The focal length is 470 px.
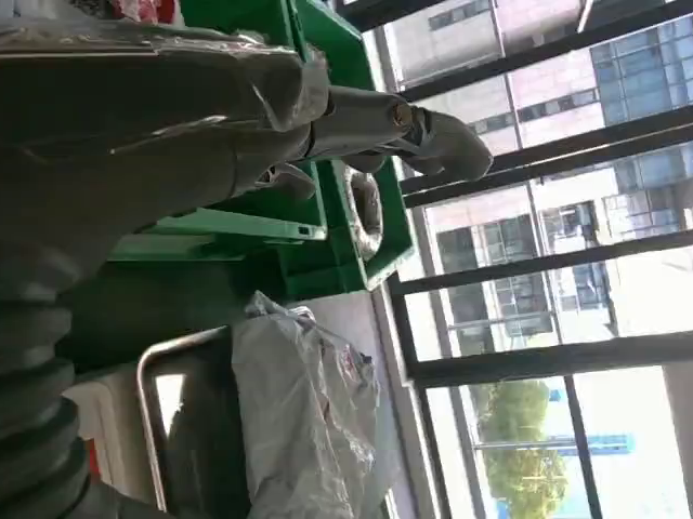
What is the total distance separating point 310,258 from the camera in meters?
0.573

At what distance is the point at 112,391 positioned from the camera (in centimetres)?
27.2

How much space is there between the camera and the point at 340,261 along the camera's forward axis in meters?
0.561

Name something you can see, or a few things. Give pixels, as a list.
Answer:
- parcel (305, 411)

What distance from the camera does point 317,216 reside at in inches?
19.00

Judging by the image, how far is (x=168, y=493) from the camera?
0.283m
